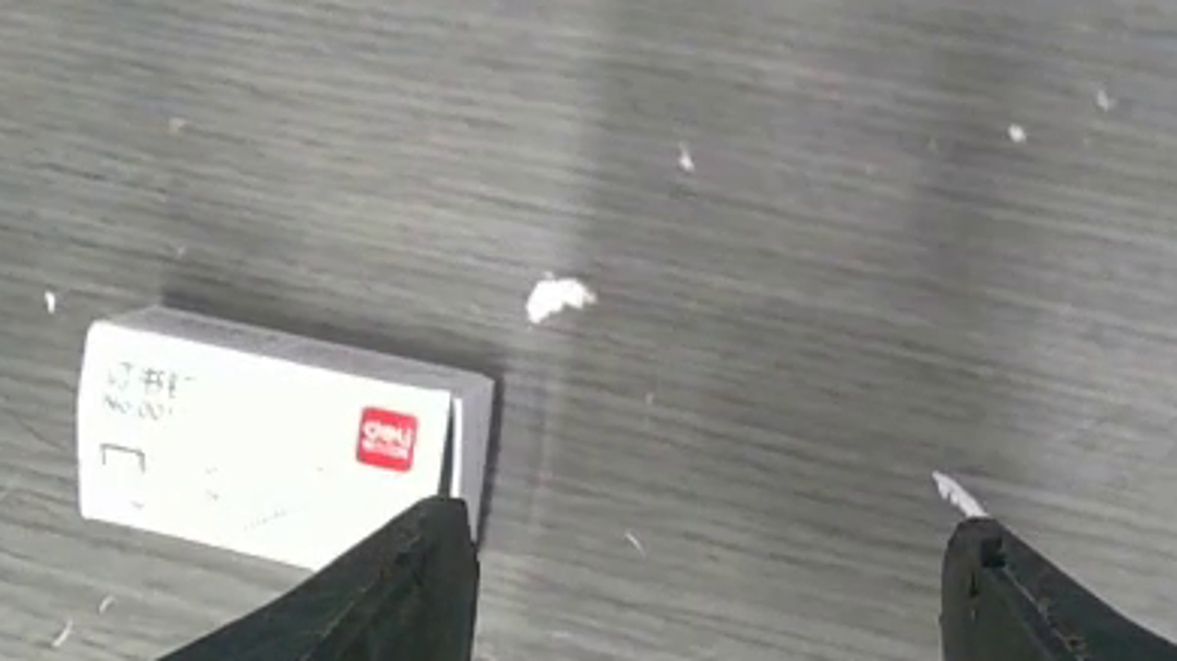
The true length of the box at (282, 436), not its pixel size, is 2 inches.
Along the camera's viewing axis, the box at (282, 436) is 7 inches out.
